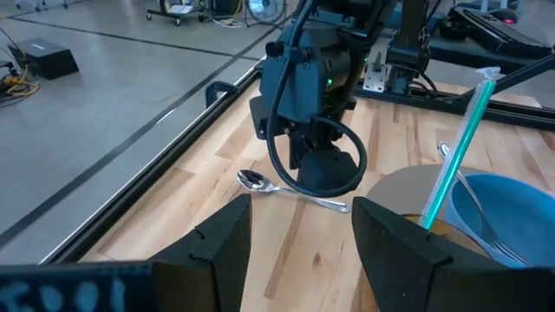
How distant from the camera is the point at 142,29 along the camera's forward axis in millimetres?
3796

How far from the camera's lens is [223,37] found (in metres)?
3.665

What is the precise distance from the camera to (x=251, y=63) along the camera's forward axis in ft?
10.042

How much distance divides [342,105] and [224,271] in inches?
10.40

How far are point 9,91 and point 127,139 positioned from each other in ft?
4.680

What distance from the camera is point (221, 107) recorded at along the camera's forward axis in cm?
62.1

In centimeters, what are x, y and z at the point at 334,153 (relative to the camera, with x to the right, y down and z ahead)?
(6.0, -0.5, 31.3)

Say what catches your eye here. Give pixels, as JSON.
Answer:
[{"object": "spoon", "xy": [286, 187]}]

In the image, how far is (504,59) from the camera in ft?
2.597

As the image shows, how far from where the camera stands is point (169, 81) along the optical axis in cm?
266.4

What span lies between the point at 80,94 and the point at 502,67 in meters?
2.891

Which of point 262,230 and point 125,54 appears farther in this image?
point 125,54

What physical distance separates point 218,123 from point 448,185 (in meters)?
0.472

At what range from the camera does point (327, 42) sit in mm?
238

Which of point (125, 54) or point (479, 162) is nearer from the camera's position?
point (479, 162)

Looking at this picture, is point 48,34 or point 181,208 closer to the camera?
point 181,208

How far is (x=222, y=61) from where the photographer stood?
121.04 inches

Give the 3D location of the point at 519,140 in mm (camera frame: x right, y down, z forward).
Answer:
(504, -37, 585)
